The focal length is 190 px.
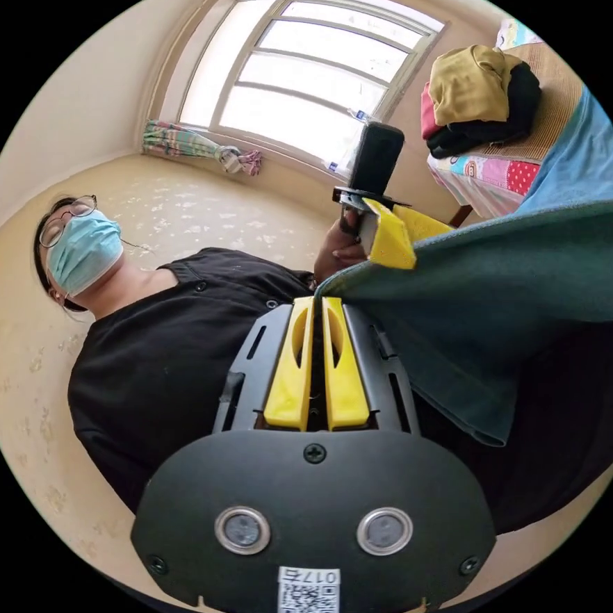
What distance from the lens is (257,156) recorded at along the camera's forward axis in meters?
1.150

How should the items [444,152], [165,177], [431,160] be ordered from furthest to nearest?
[165,177]
[431,160]
[444,152]

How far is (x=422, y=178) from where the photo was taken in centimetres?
101.6

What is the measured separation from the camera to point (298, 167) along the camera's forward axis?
47.70 inches

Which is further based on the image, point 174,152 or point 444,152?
point 174,152

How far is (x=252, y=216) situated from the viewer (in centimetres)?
102.2

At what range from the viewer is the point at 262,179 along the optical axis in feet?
4.262

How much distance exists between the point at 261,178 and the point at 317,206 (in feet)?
1.611

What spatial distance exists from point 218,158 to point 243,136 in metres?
0.351

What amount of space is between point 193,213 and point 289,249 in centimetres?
55.3

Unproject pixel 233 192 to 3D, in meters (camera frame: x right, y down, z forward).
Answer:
(-0.505, -0.775, 1.153)

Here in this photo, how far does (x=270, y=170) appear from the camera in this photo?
1246 millimetres

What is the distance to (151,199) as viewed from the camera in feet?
2.593

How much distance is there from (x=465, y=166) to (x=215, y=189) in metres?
1.376

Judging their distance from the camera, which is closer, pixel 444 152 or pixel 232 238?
pixel 444 152

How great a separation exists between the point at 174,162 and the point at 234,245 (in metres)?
1.402

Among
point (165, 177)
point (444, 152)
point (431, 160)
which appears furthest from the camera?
point (165, 177)

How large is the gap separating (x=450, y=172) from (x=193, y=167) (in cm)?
180.8

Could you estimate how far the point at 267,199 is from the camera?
4.124 feet

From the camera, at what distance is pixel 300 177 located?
126.0 cm

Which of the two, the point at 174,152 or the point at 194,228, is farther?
the point at 174,152

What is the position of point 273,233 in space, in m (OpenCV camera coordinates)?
(-0.178, -0.390, 0.988)

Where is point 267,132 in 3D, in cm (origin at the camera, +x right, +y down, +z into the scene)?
(-33.5, -141.3, 118.9)
